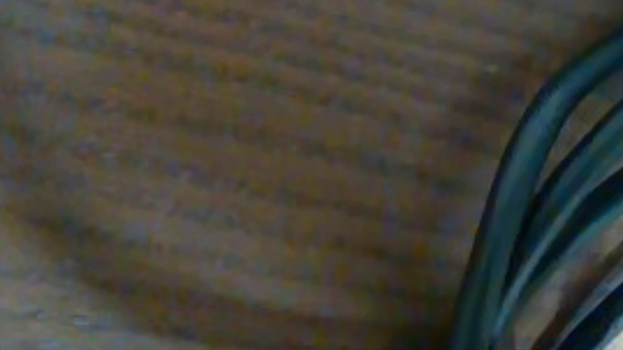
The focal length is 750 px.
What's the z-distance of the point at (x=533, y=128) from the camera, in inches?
3.4 in
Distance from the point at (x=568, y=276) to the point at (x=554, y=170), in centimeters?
1.6 cm
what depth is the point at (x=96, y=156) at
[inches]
3.3 in
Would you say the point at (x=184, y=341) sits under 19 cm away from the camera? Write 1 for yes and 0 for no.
1
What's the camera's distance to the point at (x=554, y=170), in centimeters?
9.0 cm
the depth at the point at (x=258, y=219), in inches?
3.5 in
